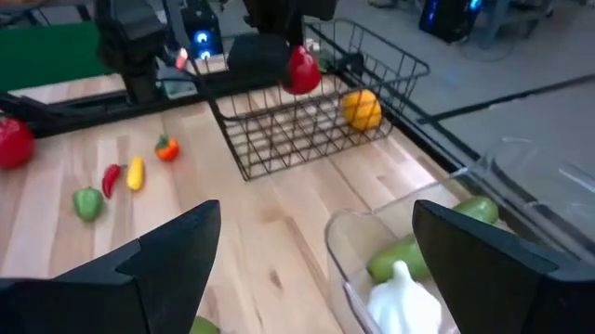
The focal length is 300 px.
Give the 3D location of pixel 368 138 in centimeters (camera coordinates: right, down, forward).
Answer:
(11.3, -4.3, 47.1)

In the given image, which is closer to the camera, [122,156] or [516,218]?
[516,218]

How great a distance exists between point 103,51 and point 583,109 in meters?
2.816

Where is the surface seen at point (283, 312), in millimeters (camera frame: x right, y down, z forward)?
(-13, 138, 284)

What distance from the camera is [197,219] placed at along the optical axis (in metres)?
0.087

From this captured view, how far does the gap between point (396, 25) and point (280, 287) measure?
11.564 ft

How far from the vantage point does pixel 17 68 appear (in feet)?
3.914

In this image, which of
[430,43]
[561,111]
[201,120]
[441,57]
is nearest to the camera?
[201,120]

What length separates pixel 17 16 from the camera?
1200 millimetres

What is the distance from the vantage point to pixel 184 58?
1.737 feet

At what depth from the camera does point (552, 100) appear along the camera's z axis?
2156 millimetres

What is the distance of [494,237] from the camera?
7.8 cm

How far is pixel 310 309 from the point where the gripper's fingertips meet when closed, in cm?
21.2

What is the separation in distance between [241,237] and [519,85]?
2743mm

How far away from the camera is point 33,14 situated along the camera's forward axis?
4.058ft

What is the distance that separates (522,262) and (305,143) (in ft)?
1.333

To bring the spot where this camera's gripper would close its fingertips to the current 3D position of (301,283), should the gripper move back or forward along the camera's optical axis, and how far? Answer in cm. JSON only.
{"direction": "forward", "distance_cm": 19.5}

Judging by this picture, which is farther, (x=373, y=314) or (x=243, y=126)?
(x=243, y=126)

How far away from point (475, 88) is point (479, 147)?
75.1cm

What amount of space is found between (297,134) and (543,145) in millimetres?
1982

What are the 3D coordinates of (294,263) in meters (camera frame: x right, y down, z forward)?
(-0.002, 0.104, 0.320)

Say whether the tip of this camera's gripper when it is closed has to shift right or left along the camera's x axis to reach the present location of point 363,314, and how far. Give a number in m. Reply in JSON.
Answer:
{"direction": "right", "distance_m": 0.034}

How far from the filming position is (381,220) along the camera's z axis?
0.362m

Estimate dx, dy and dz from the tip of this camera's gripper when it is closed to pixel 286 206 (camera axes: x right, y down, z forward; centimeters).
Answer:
(-2.2, 3.2, 26.7)

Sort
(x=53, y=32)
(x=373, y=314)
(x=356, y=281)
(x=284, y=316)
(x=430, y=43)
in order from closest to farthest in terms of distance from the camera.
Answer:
1. (x=373, y=314)
2. (x=284, y=316)
3. (x=356, y=281)
4. (x=53, y=32)
5. (x=430, y=43)

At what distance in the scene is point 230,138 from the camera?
46.4 centimetres

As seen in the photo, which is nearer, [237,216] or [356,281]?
[356,281]
